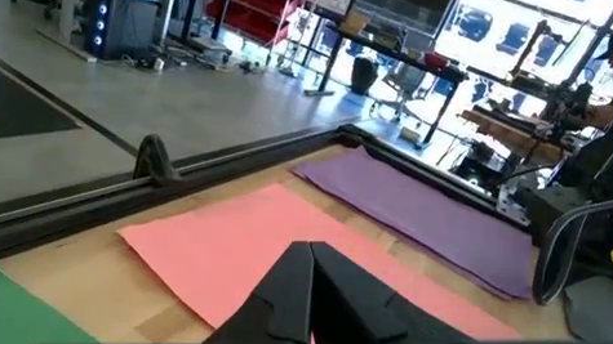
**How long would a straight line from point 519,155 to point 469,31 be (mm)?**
2326 mm.

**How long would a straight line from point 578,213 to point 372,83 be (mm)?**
4169 mm.

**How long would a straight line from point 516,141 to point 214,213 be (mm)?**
1886 mm.

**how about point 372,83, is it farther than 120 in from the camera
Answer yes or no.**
Yes.

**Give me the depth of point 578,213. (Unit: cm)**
41 cm.

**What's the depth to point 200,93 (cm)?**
338 cm.

